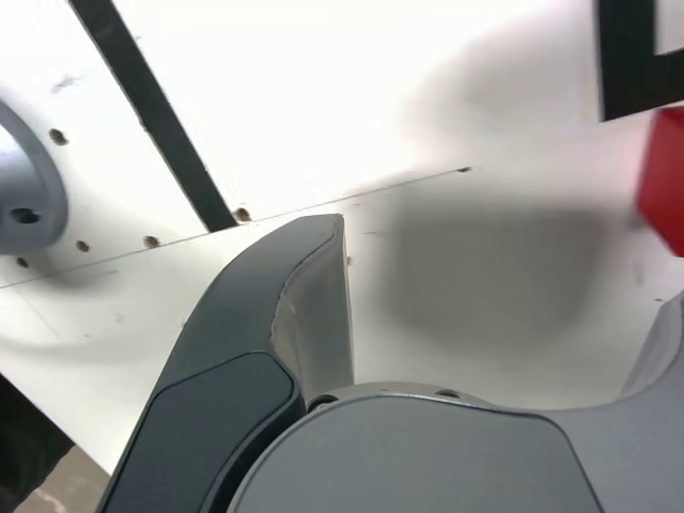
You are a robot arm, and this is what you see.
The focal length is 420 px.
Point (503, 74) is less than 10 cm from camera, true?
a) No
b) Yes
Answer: a) No
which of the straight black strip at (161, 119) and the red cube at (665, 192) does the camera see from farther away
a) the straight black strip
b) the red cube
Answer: a) the straight black strip
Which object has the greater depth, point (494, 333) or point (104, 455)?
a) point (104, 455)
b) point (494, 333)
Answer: a) point (104, 455)
